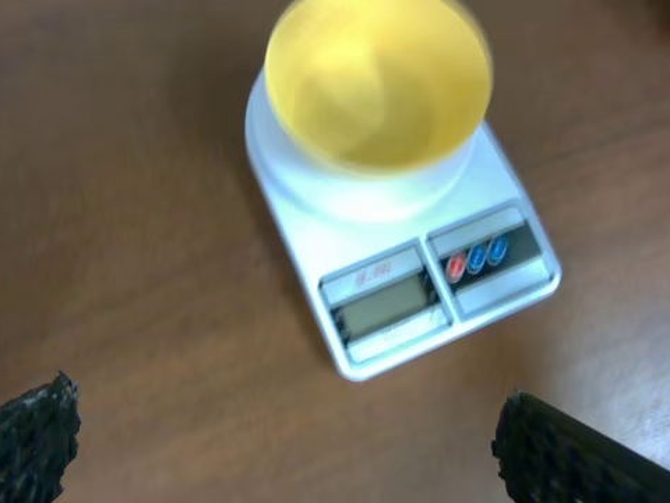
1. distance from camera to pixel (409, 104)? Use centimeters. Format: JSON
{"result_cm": 28.4}
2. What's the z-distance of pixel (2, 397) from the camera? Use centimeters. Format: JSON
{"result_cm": 25.1}
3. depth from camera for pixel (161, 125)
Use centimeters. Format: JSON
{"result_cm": 30.9}
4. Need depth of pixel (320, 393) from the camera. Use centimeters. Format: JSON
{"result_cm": 27.4}
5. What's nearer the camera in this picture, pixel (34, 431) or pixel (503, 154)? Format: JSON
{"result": "pixel (34, 431)"}
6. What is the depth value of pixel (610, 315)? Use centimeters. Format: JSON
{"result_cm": 30.9}
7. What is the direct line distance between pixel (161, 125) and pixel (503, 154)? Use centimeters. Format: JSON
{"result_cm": 24.3}
